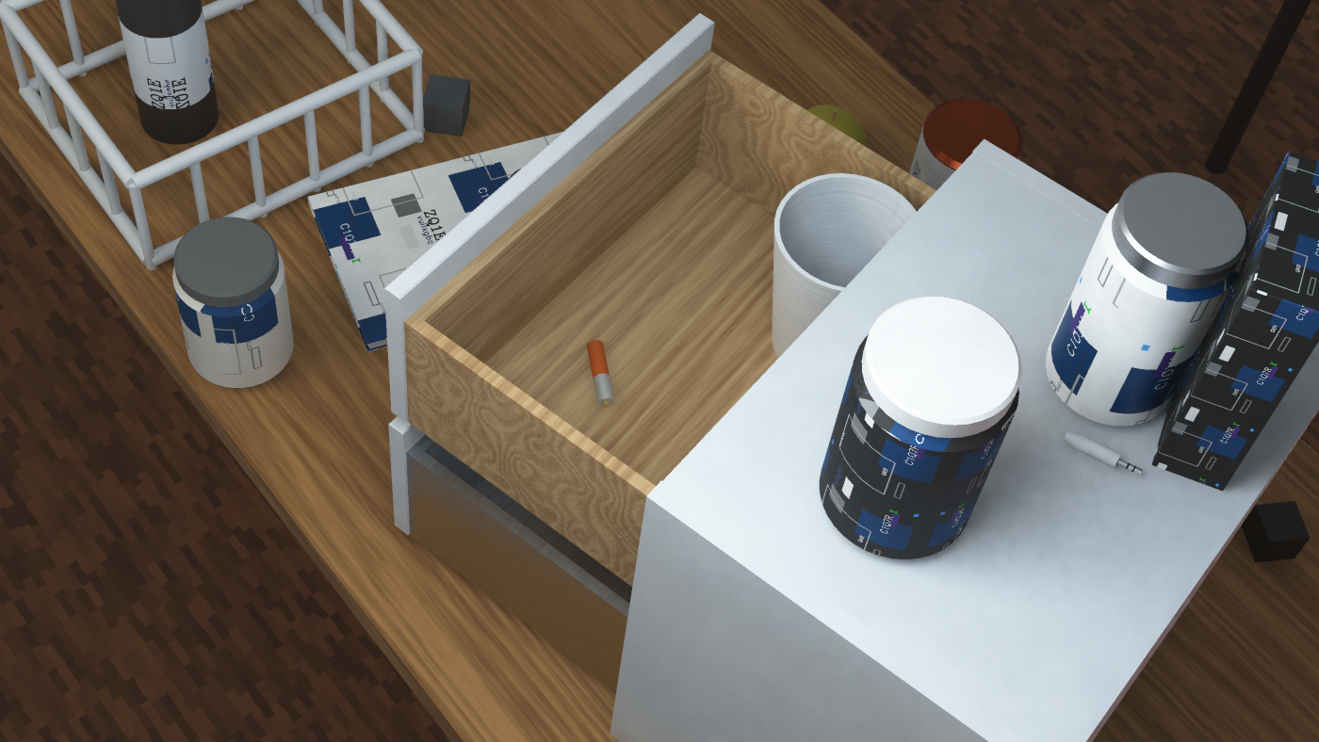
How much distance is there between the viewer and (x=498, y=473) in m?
1.107

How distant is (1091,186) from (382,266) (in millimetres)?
1297

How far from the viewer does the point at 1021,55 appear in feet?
8.369

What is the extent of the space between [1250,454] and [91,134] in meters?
0.809

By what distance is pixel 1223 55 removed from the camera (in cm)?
258.4

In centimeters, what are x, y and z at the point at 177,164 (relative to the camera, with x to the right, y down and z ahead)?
(-33.6, -14.4, 131.3)

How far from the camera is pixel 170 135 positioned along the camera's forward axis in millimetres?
1441

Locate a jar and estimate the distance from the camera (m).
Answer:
(1146, 298), 0.918 m

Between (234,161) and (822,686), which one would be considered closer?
(822,686)

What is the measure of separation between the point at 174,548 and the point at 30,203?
0.520 meters

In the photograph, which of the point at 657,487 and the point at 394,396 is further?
the point at 394,396

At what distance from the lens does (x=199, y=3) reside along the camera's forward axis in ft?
4.478

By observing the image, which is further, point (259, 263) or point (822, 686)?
point (259, 263)

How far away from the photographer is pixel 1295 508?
131.1 cm

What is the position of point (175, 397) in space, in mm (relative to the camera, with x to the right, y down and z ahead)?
(-546, 30, 2125)

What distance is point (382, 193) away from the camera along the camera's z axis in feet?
4.684

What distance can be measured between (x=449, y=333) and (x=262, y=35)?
1.743 ft

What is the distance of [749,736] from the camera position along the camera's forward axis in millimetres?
1071
